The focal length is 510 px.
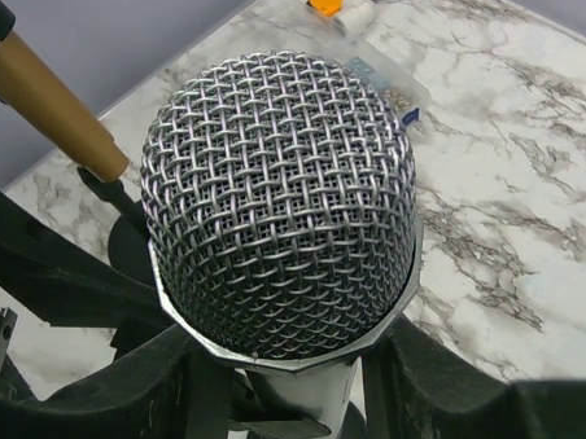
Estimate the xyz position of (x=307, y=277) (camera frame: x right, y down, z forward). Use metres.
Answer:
(0.002, 0.009, 0.077)

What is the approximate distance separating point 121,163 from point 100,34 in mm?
361

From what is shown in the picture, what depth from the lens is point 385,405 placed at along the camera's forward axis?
0.283ft

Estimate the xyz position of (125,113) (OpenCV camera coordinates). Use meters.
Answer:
(-0.213, -0.135, 0.661)

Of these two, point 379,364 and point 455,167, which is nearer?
point 379,364

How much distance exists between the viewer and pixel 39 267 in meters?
0.189

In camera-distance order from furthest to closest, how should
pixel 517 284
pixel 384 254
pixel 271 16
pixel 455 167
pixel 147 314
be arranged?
pixel 271 16 > pixel 455 167 > pixel 517 284 > pixel 147 314 > pixel 384 254

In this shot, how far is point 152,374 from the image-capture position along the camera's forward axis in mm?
84

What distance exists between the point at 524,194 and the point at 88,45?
545mm

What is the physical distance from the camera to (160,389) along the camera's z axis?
7.7 centimetres

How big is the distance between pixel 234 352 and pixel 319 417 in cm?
6.8

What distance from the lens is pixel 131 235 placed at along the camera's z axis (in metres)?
0.550

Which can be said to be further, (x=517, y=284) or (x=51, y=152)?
(x=51, y=152)

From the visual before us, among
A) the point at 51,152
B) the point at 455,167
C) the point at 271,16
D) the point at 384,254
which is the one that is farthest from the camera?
the point at 271,16

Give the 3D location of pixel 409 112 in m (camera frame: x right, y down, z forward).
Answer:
(0.133, -0.123, 0.576)

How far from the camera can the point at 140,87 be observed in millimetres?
678

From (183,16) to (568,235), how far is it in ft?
1.856

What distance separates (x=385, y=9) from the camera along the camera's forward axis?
0.672m

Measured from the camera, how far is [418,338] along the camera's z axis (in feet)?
0.319

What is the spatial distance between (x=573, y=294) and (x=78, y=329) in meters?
0.490

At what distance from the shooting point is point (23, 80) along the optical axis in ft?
0.978

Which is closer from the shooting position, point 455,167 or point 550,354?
point 550,354

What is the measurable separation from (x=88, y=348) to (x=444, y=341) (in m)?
0.349
